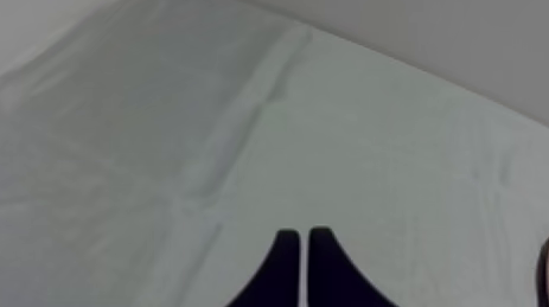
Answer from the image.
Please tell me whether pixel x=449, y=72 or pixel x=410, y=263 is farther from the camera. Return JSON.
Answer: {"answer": "pixel x=449, y=72"}
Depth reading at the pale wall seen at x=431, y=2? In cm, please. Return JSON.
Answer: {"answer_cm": 59.7}
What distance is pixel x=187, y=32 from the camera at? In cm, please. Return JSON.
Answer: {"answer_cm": 56.5}
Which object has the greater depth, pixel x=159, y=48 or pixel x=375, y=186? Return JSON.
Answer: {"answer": "pixel x=159, y=48"}
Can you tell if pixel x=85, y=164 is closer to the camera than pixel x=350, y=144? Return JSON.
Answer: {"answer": true}
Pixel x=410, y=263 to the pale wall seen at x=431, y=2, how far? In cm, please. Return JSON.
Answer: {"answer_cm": 39.3}
